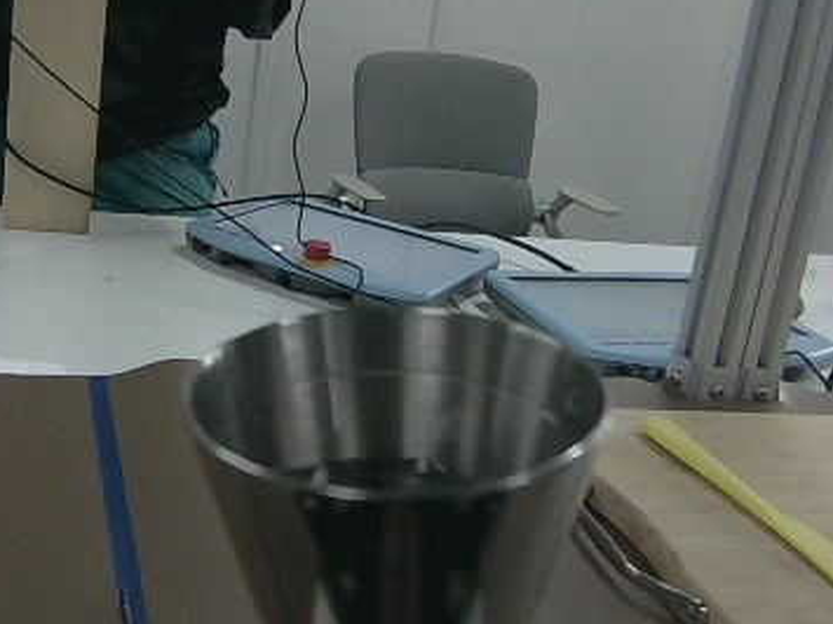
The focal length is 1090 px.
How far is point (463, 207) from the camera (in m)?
2.299
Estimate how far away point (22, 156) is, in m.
1.163
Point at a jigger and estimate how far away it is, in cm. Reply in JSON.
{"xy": [416, 521], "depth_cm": 17.8}
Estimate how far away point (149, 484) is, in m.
0.508
